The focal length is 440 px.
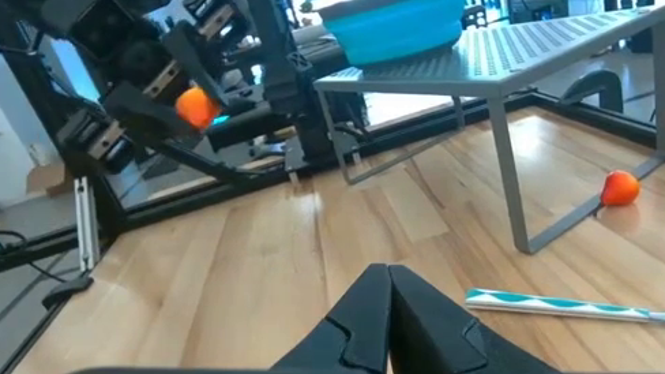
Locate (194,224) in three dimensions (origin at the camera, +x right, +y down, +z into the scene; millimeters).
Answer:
(-213, 58, 690)

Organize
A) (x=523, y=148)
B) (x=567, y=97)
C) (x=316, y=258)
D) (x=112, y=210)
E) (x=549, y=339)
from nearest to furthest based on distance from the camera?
1. (x=549, y=339)
2. (x=316, y=258)
3. (x=523, y=148)
4. (x=567, y=97)
5. (x=112, y=210)

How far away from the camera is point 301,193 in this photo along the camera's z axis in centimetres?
67.6

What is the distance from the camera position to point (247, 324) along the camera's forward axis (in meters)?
0.408

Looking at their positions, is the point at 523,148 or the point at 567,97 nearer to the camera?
the point at 523,148

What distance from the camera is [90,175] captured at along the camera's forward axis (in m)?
0.716

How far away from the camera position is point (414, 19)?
46.7cm

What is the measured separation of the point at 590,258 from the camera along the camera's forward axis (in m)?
0.346

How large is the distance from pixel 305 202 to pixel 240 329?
0.262 m

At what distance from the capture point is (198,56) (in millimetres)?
360

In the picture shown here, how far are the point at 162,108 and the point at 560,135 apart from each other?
0.501 metres

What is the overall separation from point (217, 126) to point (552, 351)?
0.953 meters

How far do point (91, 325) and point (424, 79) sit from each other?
440 mm

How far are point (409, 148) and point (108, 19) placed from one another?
474 millimetres

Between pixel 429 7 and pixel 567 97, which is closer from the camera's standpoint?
pixel 429 7

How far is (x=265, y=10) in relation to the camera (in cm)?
63.7

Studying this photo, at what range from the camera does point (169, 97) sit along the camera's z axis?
14.68 inches

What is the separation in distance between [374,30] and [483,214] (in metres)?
0.229

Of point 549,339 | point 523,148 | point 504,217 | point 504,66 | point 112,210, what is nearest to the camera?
point 549,339

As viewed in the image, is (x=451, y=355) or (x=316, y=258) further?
(x=316, y=258)

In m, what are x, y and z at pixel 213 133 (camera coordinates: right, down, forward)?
(-0.288, -0.130, 1.093)

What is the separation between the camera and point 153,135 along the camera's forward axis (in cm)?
37.7

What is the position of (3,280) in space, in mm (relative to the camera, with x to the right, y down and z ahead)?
(-558, 159, 763)
